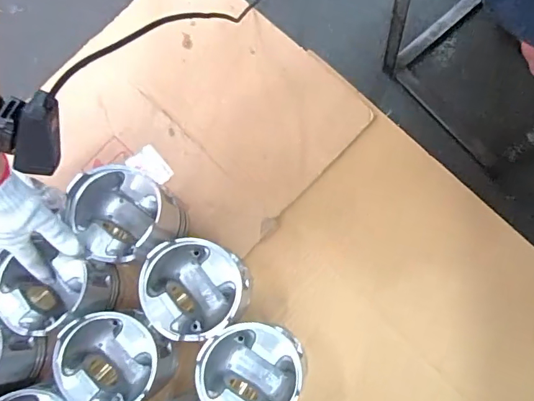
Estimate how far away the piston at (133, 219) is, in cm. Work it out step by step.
Edge pixels: (63, 216), (186, 216)
Physical span: about 15.2 cm
Span in the image = 186 - 63 = 123 px
Focal length: about 440 px
Depth = focal length * physical span / span in the image = 440 * 15.2 / 123 = 54.4 cm
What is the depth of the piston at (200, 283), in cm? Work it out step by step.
Edge pixels: (138, 289), (249, 289)
Physical span: about 13.2 cm
Span in the image = 249 - 138 = 111 px
Depth = focal length * physical span / span in the image = 440 * 13.2 / 111 = 52.3 cm
